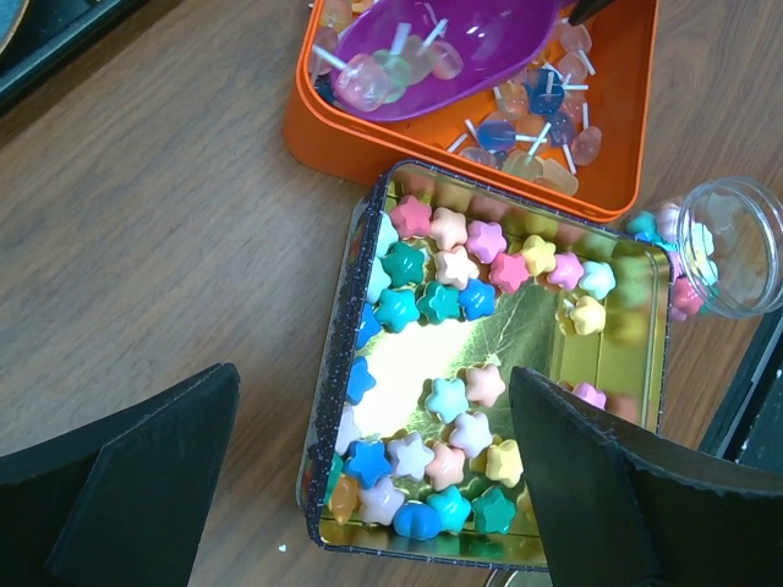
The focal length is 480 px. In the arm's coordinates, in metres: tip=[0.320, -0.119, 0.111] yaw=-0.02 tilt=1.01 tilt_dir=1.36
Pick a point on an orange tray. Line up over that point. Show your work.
Orange tray: at (344, 146)
Where the gripper would land: (341, 373)
Error right in the image ≈ 0.001 m
Error up in the image ≈ 0.104 m
Image right, in the arm's axes = (cos(yaw), sin(yaw)) = (cos(-0.02), sin(-0.02)) = (1.000, -0.020)
Image up, in the arm's axes = (-sin(yaw), cos(yaw)) = (0.020, 1.000)
Move = error right × image right + error up × image up = 0.001 × (1.000, -0.020) + 0.104 × (0.020, 1.000) = (0.003, 0.104) m
New position = tip + move = (0.320, -0.119) + (0.003, 0.104) = (0.323, -0.015) m
Length of the move = √(0.003² + 0.104²) = 0.104 m
Lined up before the move (within 0.02 m)? 0.104 ≥ 0.02, so no
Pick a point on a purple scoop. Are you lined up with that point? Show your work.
Purple scoop: at (496, 36)
Where the gripper would land: (341, 373)
Error right in the image ≈ 0.079 m
Error up in the image ≈ 0.174 m
Image right, in the arm's axes = (cos(yaw), sin(yaw)) = (cos(-0.02), sin(-0.02)) = (1.000, -0.020)
Image up, in the arm's axes = (-sin(yaw), cos(yaw)) = (0.020, 1.000)
Move = error right × image right + error up × image up = 0.079 × (1.000, -0.020) + 0.174 × (0.020, 1.000) = (0.082, 0.172) m
New position = tip + move = (0.320, -0.119) + (0.082, 0.172) = (0.402, 0.053) m
Length of the move = √(0.082² + 0.172²) = 0.191 m
Lined up (within 0.02 m)? 0.191 ≥ 0.02, so no
